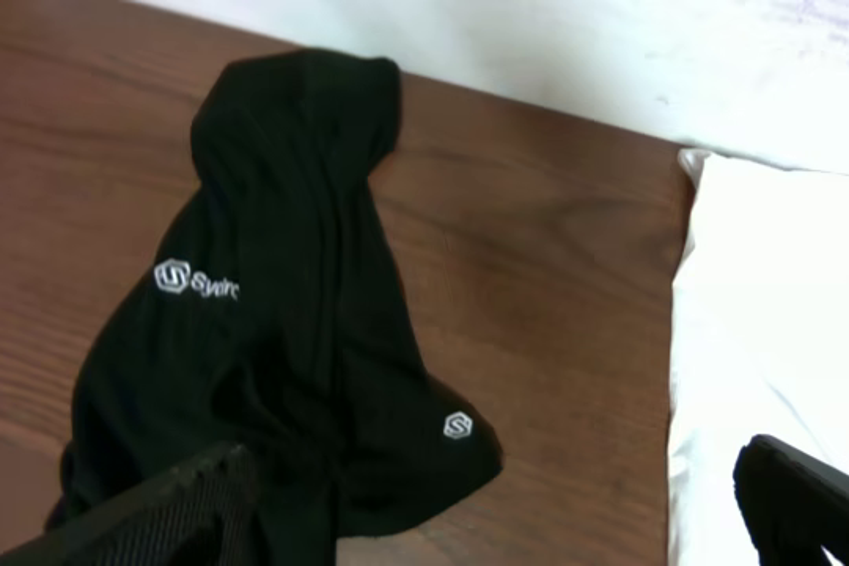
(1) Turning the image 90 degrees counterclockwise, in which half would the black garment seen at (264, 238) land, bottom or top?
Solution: bottom
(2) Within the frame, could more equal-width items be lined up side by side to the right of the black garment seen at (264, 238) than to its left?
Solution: yes
